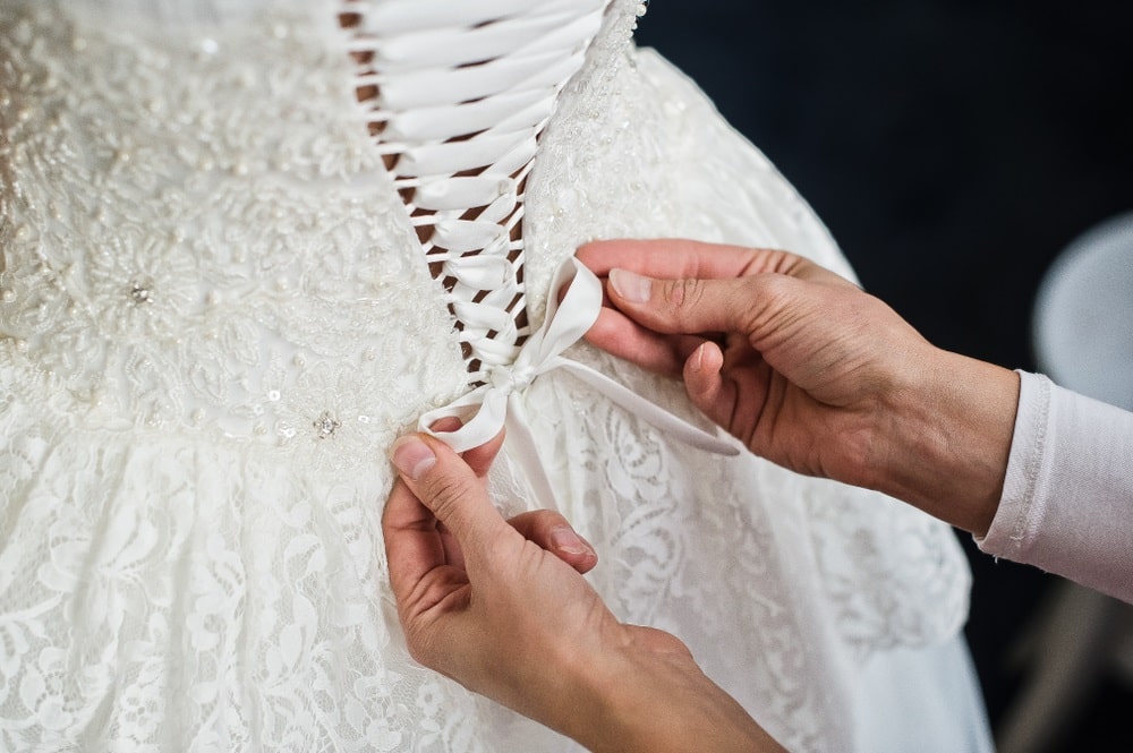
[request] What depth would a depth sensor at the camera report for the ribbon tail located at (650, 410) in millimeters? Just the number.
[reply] 538
